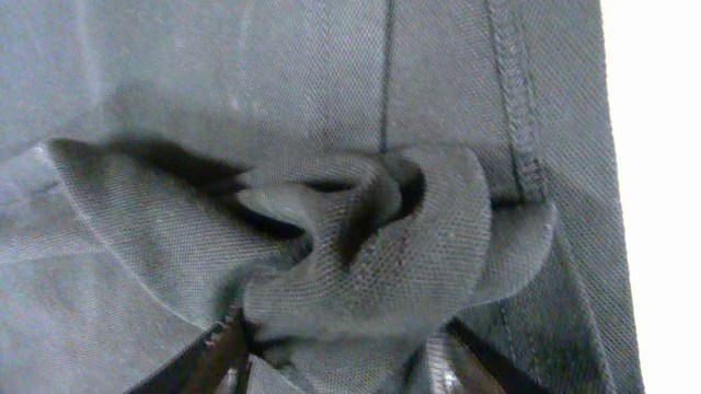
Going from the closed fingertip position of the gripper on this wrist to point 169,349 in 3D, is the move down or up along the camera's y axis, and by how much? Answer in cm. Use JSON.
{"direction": "down", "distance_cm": 1.8}

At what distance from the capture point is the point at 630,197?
3.01 inches

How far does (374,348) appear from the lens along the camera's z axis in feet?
0.258

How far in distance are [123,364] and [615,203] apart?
0.543ft

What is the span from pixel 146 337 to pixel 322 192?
9.1 cm

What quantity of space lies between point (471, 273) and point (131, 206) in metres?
0.085

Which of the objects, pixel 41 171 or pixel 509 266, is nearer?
pixel 509 266

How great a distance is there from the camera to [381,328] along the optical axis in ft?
0.241

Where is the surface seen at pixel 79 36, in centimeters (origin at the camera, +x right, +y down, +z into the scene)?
(-9.0, -5.3, 11.8)

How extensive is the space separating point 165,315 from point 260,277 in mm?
54

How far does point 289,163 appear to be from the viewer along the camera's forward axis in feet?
0.319

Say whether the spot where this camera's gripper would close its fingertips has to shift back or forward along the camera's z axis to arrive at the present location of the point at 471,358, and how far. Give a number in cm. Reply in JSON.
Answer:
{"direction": "back", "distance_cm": 2.8}

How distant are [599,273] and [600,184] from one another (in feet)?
0.069

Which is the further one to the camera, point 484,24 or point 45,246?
point 45,246

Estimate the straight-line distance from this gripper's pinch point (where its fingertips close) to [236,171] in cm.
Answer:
5.5

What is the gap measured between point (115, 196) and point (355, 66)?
0.071 meters

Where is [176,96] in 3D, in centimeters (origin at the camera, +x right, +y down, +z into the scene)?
(-5.3, -3.1, 11.0)

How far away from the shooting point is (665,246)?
7.6 centimetres

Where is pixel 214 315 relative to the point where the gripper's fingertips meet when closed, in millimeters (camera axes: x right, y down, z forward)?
(-36, -2, 1)

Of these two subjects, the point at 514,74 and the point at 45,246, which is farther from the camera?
the point at 45,246

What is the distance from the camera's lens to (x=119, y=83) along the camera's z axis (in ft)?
0.381

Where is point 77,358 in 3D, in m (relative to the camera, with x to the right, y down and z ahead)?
(-0.108, 0.065, 0.141)

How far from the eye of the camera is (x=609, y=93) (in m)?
0.074

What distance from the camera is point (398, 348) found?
78mm

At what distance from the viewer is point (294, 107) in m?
0.098
